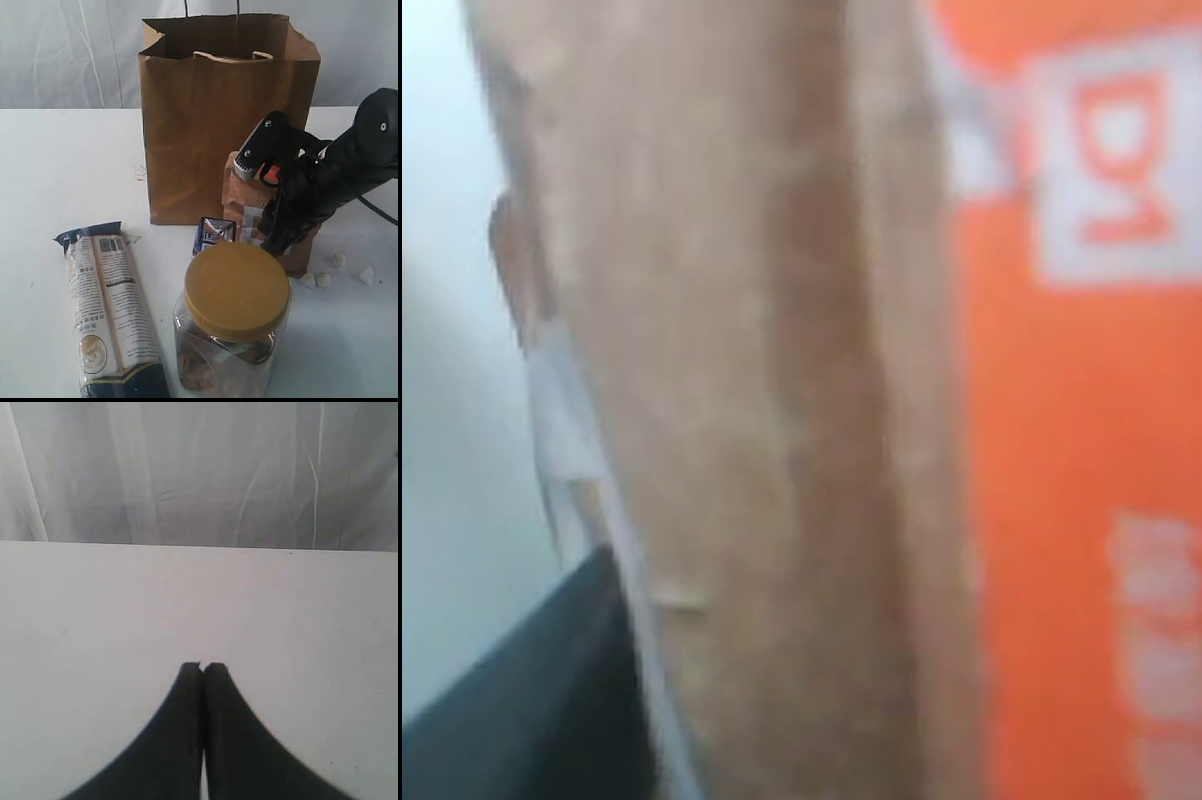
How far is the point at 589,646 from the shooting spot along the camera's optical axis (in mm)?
102

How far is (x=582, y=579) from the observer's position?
4.52 inches

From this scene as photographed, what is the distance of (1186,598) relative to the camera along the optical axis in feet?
0.201

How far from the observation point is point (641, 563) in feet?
0.308

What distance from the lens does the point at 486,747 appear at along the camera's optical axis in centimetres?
8.8

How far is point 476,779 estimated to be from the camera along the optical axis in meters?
0.084

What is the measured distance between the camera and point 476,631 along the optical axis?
0.206 metres

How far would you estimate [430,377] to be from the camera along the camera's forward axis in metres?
0.208

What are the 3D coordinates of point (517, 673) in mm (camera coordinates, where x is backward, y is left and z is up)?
(-97, 20, -19)

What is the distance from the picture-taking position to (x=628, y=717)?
0.359 ft
